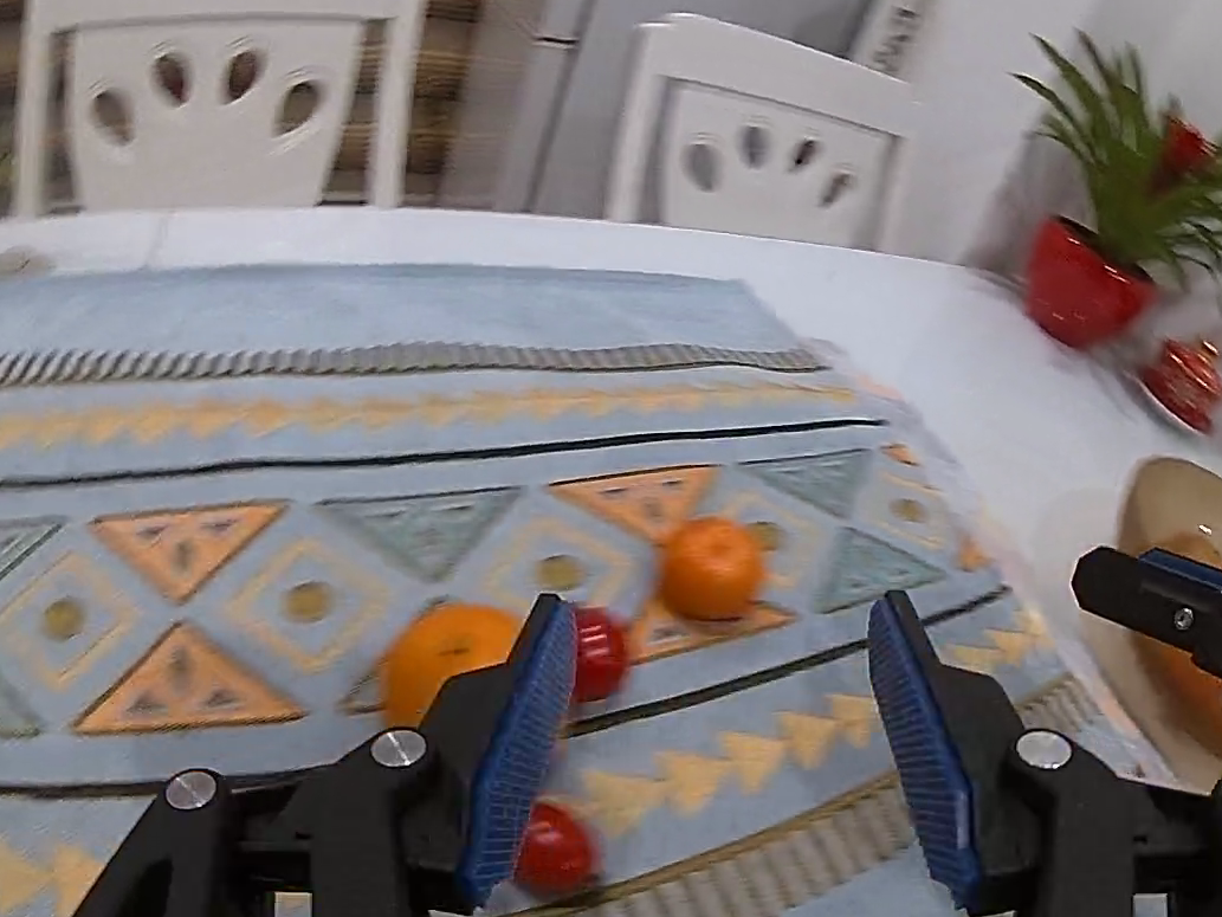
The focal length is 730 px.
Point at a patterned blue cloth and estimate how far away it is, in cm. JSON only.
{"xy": [129, 382], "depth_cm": 25.6}
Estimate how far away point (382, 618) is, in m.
0.24
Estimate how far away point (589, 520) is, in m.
0.31
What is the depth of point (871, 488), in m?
0.40
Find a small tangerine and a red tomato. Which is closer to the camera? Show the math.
Small tangerine: pixel (711, 566), depth ≈ 28.4 cm
Red tomato: pixel (600, 648), depth ≈ 23.9 cm
Comparison: 23.9 < 28.4
Closer: red tomato
